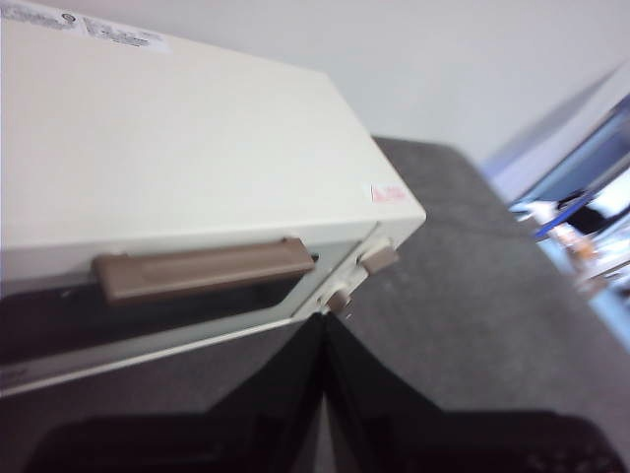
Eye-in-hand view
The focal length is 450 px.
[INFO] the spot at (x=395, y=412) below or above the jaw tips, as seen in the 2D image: below
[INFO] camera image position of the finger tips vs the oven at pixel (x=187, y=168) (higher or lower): lower
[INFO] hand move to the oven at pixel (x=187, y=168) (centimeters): left 9, up 1 and forward 18
